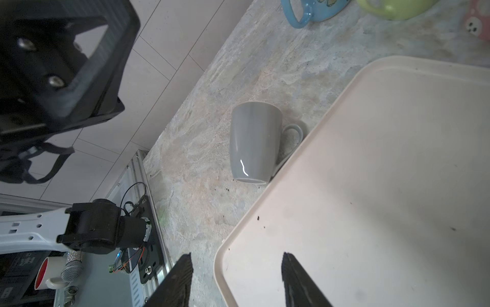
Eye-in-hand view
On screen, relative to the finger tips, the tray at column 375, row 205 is higher.
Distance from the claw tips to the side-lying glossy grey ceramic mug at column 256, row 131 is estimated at 0.18m.
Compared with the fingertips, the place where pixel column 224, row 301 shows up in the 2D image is lower.
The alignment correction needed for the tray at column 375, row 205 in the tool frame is 0.16m to the right and 0.04m down.
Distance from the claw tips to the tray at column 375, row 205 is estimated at 0.18m.
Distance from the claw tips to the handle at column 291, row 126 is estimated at 0.24m.
